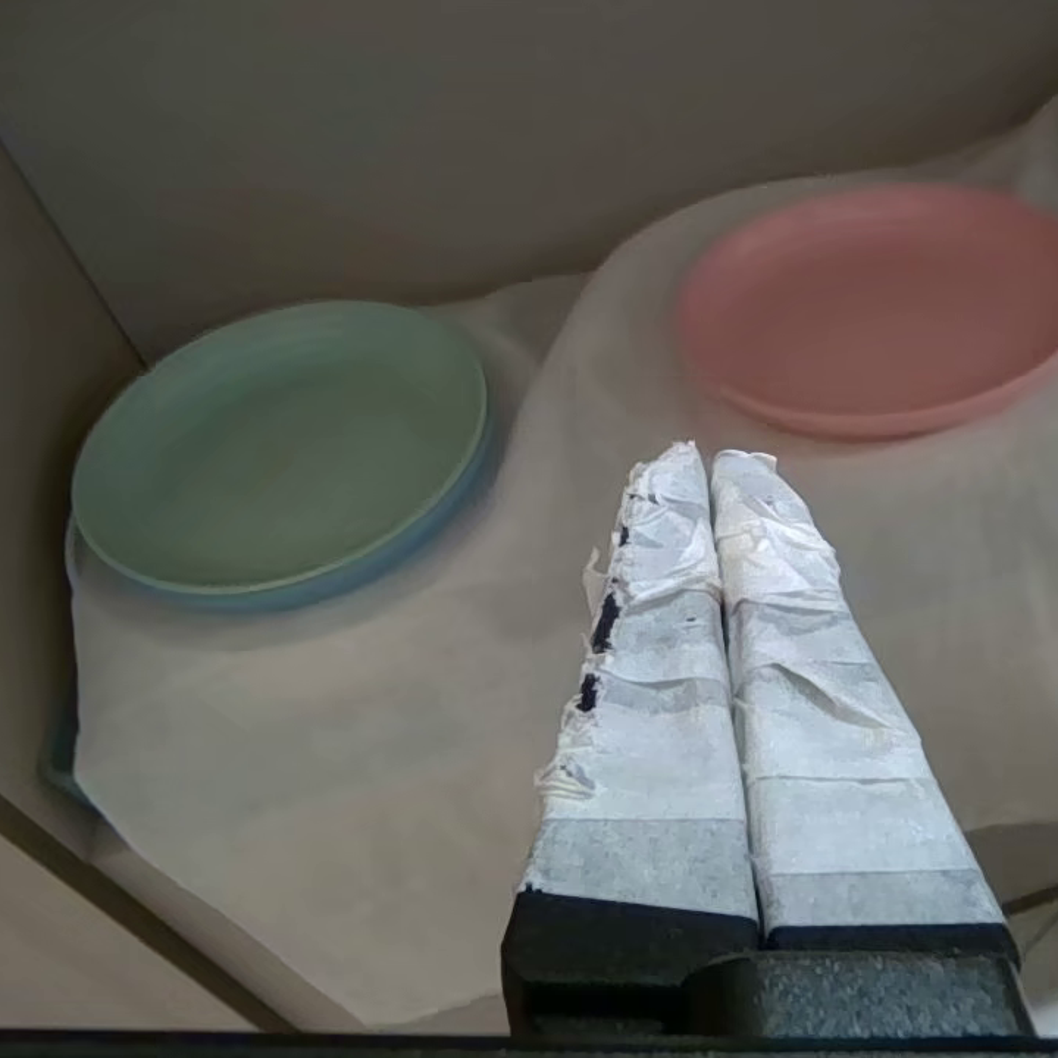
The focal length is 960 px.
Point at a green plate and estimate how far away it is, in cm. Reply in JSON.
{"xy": [290, 443], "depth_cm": 48.8}
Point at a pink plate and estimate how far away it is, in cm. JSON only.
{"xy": [883, 310], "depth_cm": 49.1}
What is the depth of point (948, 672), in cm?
45.1
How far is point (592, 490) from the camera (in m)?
0.439
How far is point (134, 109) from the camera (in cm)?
54.9
